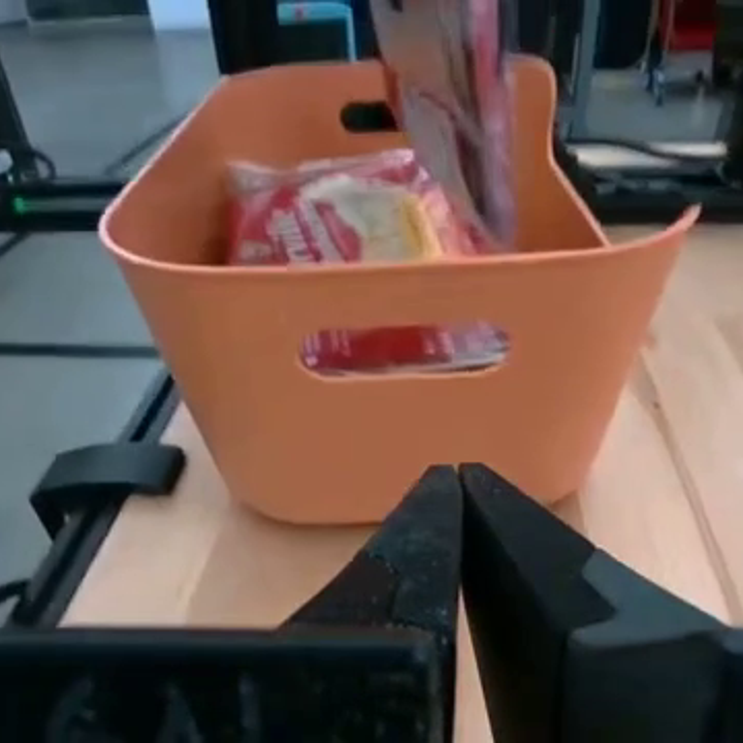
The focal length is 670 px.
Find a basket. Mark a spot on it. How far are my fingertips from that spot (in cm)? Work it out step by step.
Where the fingertips would meet: pixel (453, 487), depth ≈ 10.9 cm
Basket: pixel (386, 393), depth ≈ 20.3 cm
Forward = object depth − fingertip depth = 20.3 − 10.9 = 9.4 cm
Right of the fingertips ≈ -1.1 cm
Down from the fingertips ≈ -1.3 cm
Distance = √(forward² + right² + down²) = √(9.4² + (-1.1)² + (-1.3)²) = 9.6 cm
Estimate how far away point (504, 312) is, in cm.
18.3
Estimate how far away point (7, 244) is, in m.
2.619
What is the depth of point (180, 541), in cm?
25.5
